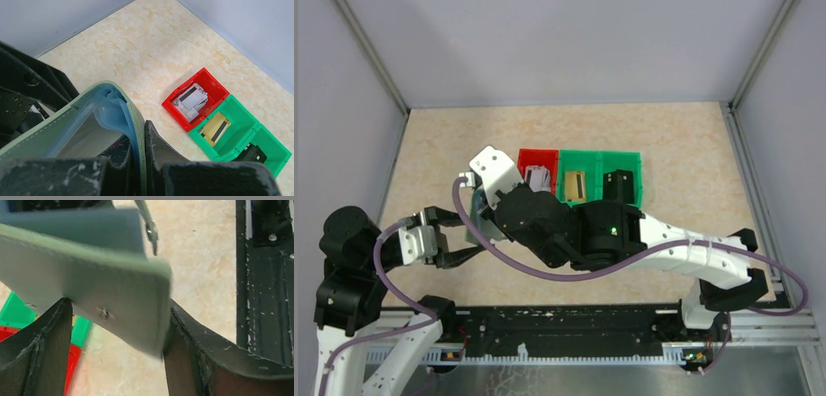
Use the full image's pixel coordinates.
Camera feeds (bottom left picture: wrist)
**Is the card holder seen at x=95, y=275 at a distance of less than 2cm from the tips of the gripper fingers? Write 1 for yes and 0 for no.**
0

